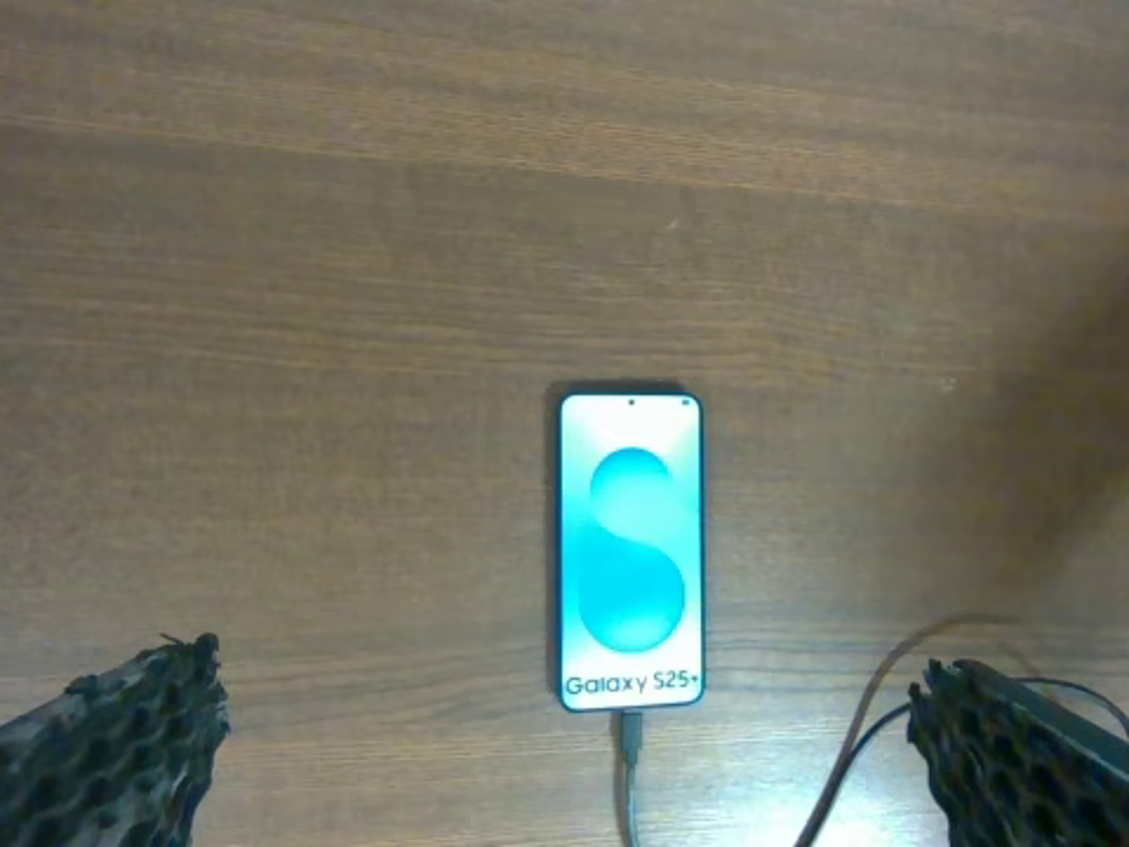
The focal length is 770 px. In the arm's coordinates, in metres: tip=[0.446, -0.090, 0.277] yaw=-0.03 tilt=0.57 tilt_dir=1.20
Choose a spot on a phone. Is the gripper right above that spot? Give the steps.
Phone: at (626, 434)
Going straight down, the gripper lands at: (459, 538)
Offset right in the picture ≈ 0.082 m
Offset up in the picture ≈ 0.052 m
Picture right, in the arm's axes = (cos(yaw), sin(yaw)) = (cos(-0.03), sin(-0.03)) = (1.000, -0.030)
Picture up, in the arm's axes = (-sin(yaw), cos(yaw)) = (0.030, 1.000)
Move = offset right × picture right + offset up × picture up = 0.082 × (1.000, -0.030) + 0.052 × (0.030, 1.000) = (0.084, 0.050) m
Target = tip + move = (0.446, -0.090) + (0.084, 0.050) = (0.530, -0.040) m
Length of the move = √(0.084² + 0.050²) = 0.098 m
Lined up (within 0.02 m)? 0.098 ≥ 0.02, so no
